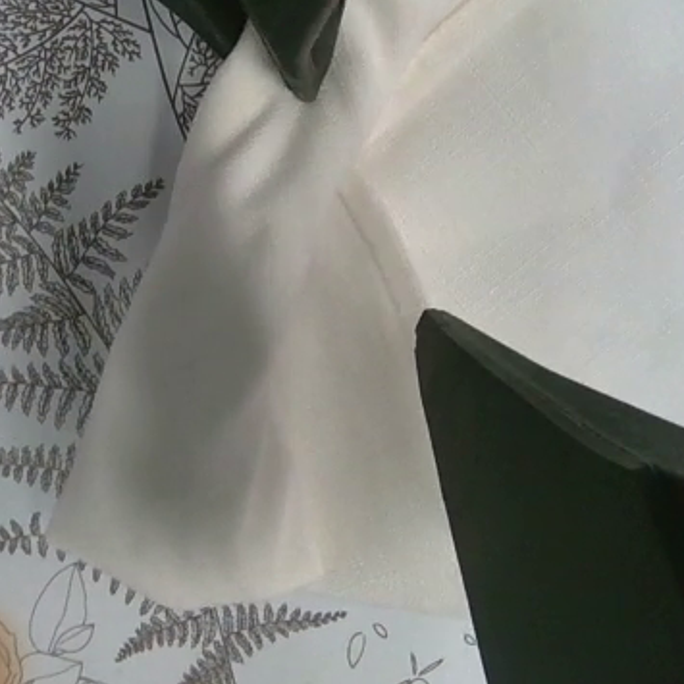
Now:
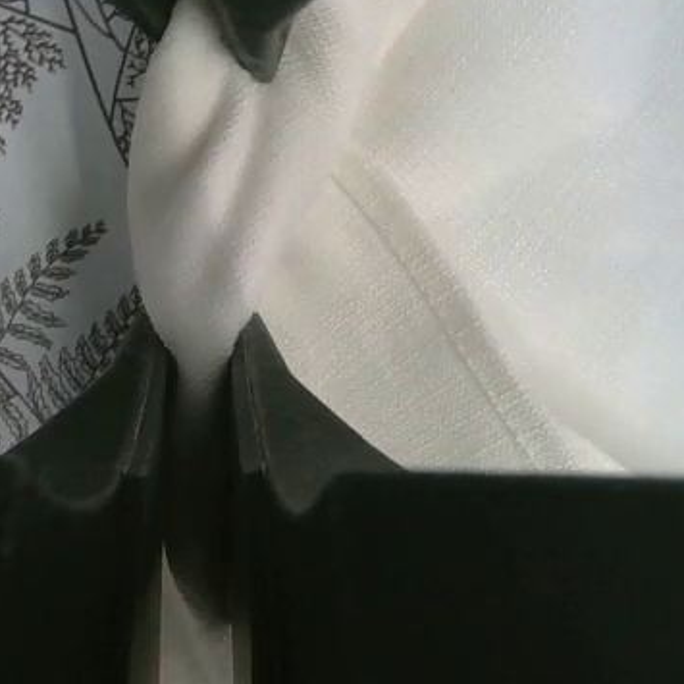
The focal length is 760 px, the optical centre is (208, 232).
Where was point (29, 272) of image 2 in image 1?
[102, 215]
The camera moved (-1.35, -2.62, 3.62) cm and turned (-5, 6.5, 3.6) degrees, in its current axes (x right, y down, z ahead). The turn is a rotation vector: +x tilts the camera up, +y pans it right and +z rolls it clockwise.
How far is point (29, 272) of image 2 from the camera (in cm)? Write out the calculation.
Match in image 1: (102, 215)
Lens distortion: small
With the camera's turn undone = (102, 215) rotated by (5, -6.5, -3.6) degrees = (8, 157)
Shift in y = 157 - 272 = -115 px
Pixels from centre = 157 - 232 = -75 px
Depth = (focal length * move down - pixels from centre * move ahead) / shift = (760 * (-2.62) - (-75) * 3.62) / (-115) = (-1991.2 - (-271.5)) / (-115) = -1719.7 / (-115) = 15.0 cm
